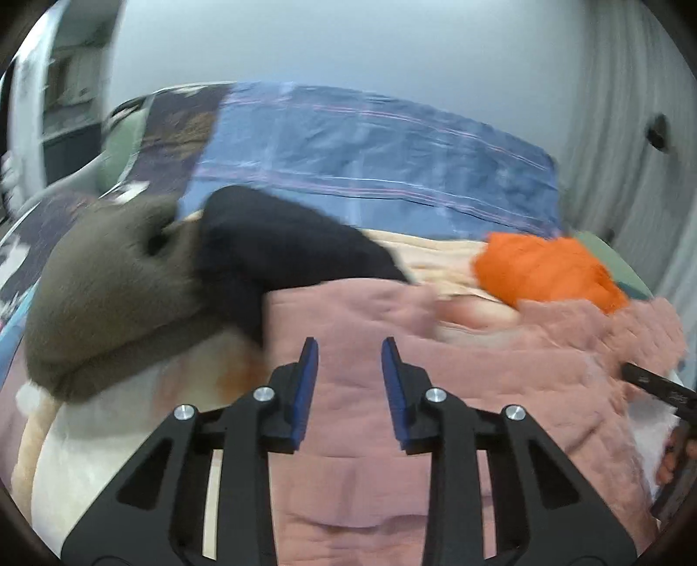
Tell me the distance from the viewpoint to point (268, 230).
It's 227 millimetres away.
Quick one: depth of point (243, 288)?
Roughly 219 millimetres.
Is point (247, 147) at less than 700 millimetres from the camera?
No.
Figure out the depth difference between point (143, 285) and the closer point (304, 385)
It's 87 millimetres farther away.
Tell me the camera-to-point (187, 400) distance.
211 millimetres or so.
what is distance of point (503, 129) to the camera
Approximately 1029 millimetres.
